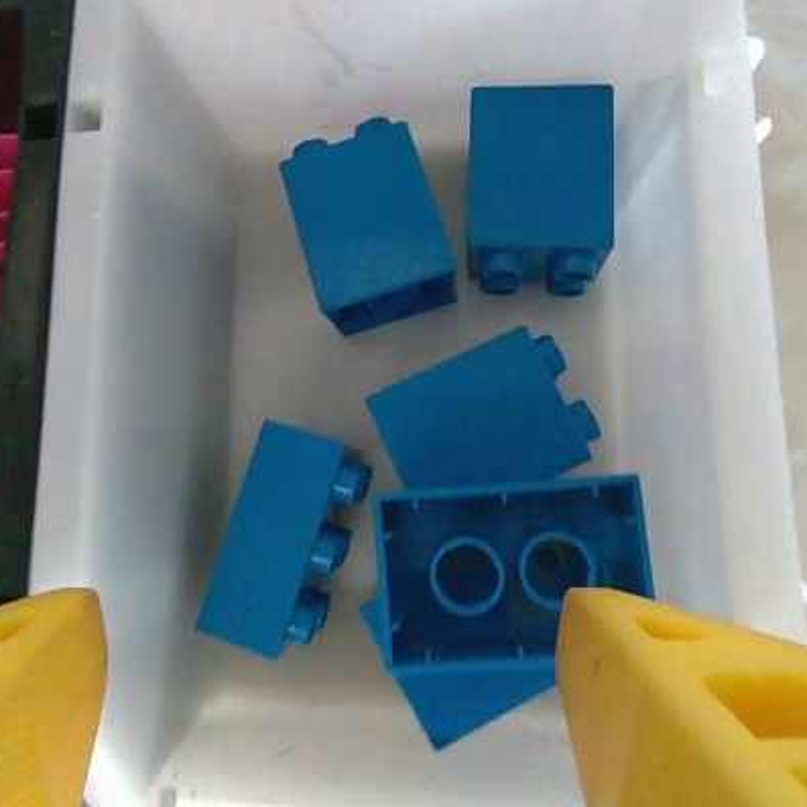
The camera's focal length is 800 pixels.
[request] A horizontal scan of the image sees the blue lego seen at (x=541, y=151) before the blue plastic brick seen at (x=375, y=242). At which edge, right or left, does the scan finish?
A. right
B. left
[reply] B. left
[request] To put the blue lego seen at (x=541, y=151) on the opposite side of the blue plastic brick seen at (x=375, y=242) in the camera's view, should it be moved right or left?
A. left
B. right
[reply] A. left
